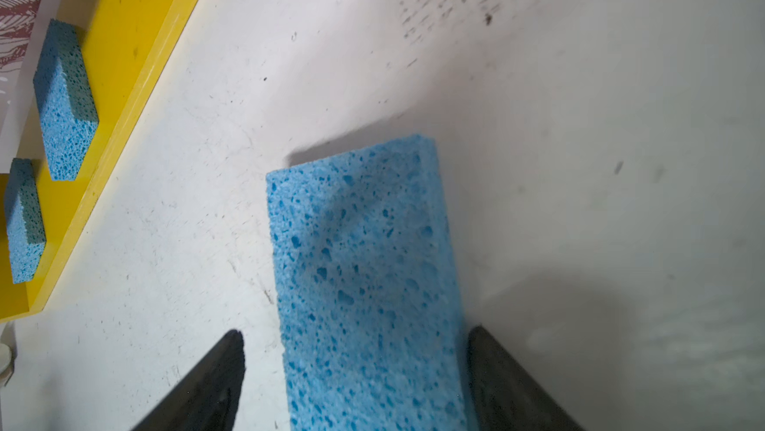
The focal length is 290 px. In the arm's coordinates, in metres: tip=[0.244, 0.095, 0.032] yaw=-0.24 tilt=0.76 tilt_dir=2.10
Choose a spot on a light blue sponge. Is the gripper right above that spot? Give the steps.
Light blue sponge: at (23, 215)
Going straight down, the gripper lands at: (366, 332)
Gap right in the picture ≈ -0.430 m
Gap up in the picture ≈ 0.024 m
Picture right, in the arm's axes = (cos(yaw), sin(yaw)) = (cos(-0.24), sin(-0.24)) = (0.971, -0.238)
Picture up, in the arm's axes = (-sin(yaw), cos(yaw)) = (0.238, 0.971)
Move = gap right × picture right + gap up × picture up = -0.430 × (0.971, -0.238) + 0.024 × (0.238, 0.971) = (-0.412, 0.126) m
Target = tip + move = (0.244, 0.095) + (-0.412, 0.126) = (-0.168, 0.221) m
Length of the move = √((-0.412)² + 0.126²) = 0.431 m
Lined up (within 0.02 m)? 0.431 ≥ 0.02, so no
